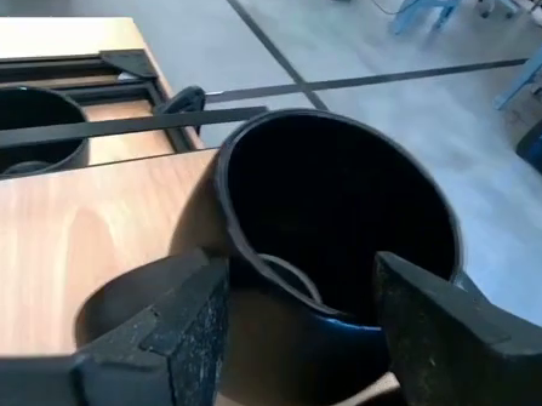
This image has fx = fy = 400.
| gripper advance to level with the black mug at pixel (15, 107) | 27 centimeters |
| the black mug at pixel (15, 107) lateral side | left |
